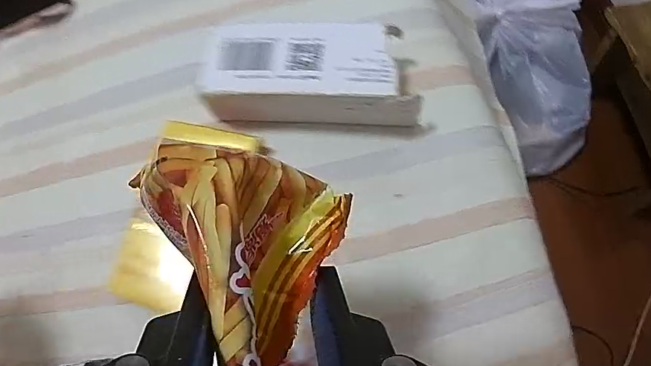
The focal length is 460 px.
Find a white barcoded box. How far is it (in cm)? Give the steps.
Location: (260, 71)
Endpoints: (200, 69), (401, 75)
Apparent size = sqrt((401 - 200)^2 + (75 - 69)^2) = 201 px
True size: about 9.8 cm
Depth = focal length * true size / apparent size = 460 * 9.8 / 201 = 22.4 cm
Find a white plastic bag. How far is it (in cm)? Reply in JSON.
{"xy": [529, 30], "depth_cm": 54.4}
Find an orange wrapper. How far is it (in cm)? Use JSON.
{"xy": [257, 225], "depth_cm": 10.6}
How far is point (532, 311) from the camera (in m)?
0.183
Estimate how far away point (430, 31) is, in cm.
24.6
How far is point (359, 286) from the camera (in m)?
0.208
